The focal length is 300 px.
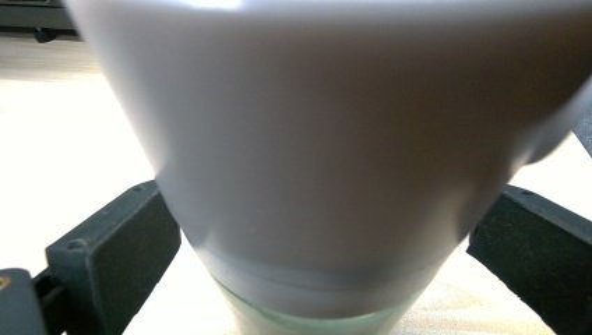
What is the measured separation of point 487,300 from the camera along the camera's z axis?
16.3 cm

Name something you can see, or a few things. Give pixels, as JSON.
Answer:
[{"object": "white cup", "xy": [328, 154]}]

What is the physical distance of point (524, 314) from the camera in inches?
6.21

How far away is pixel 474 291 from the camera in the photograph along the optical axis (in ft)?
0.55
